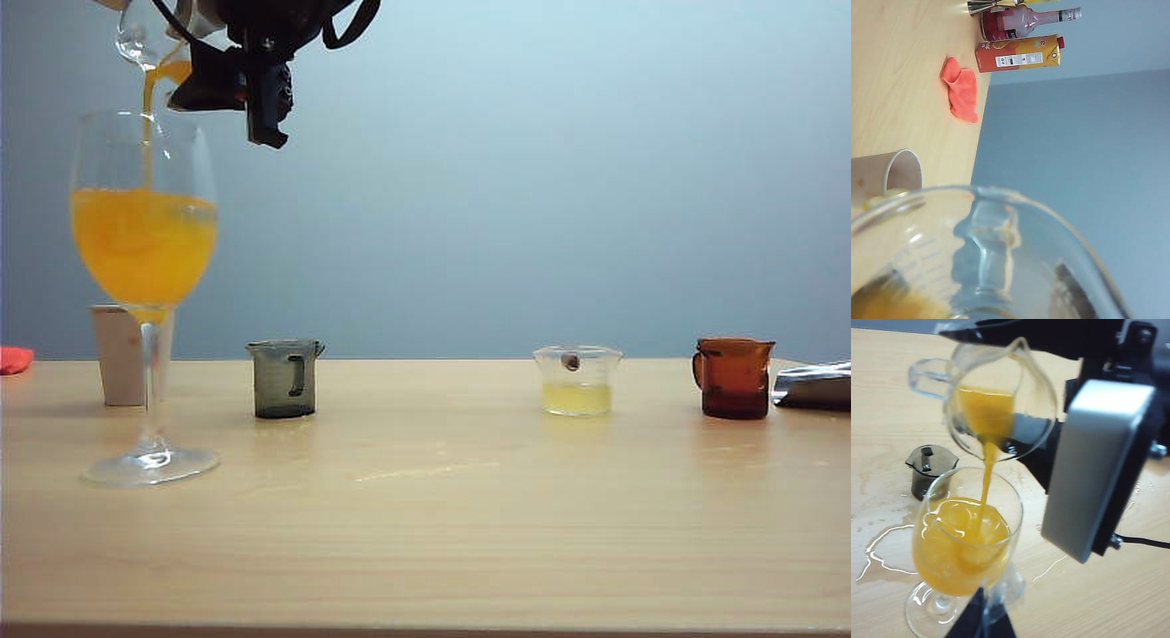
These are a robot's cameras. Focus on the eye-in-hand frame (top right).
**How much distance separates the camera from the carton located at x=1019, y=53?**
32.9 inches

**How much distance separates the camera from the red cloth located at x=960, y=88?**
27.1 inches

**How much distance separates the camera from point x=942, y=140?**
25.1 inches

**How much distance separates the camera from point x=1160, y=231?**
61.2 inches

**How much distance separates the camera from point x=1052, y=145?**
81.0 inches

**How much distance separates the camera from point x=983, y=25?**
35.8 inches

